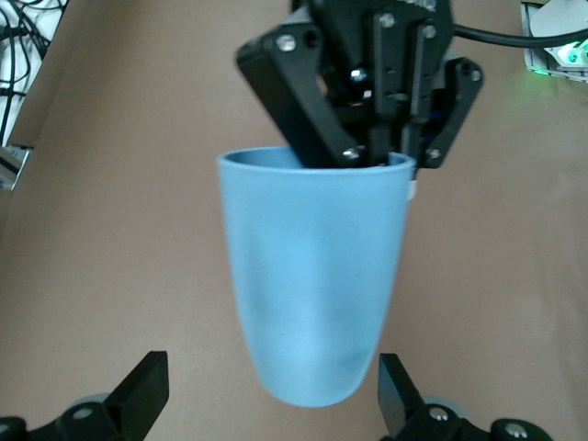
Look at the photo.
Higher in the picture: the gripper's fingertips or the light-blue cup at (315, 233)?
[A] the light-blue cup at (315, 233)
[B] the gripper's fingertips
[A] the light-blue cup at (315, 233)
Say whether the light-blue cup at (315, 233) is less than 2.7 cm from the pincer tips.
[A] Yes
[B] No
[B] No
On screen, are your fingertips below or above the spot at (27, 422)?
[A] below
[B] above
[B] above
